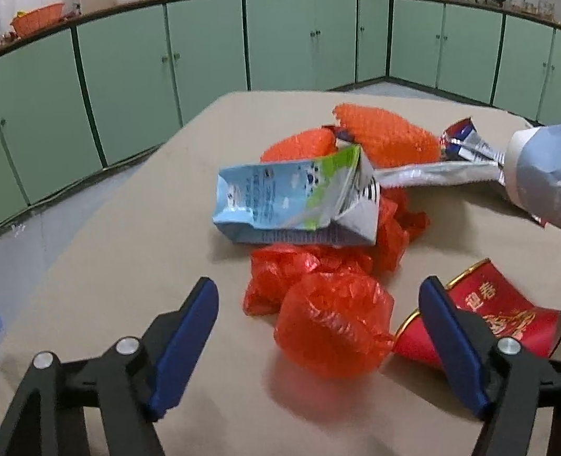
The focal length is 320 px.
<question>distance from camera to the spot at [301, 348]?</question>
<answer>137 millimeters</answer>
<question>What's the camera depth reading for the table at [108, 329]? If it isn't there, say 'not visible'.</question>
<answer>192 millimeters</answer>
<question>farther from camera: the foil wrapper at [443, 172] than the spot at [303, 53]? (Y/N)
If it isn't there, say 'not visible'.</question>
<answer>N</answer>
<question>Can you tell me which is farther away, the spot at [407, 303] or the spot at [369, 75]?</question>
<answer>the spot at [369, 75]</answer>
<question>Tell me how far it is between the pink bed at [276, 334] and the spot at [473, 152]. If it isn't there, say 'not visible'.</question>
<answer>not visible</answer>
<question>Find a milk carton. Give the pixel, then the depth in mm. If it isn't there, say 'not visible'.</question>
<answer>[297, 201], 204 millimeters</answer>
